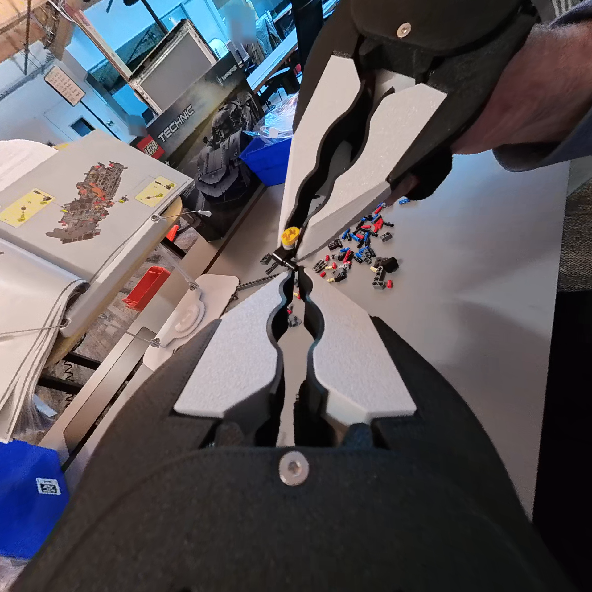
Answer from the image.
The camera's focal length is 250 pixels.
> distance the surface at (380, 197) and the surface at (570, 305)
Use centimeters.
23
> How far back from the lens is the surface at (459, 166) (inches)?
14
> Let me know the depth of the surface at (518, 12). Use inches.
4
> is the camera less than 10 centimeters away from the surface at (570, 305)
No.
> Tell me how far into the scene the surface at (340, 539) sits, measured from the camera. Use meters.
0.04
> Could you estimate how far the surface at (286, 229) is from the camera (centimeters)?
14
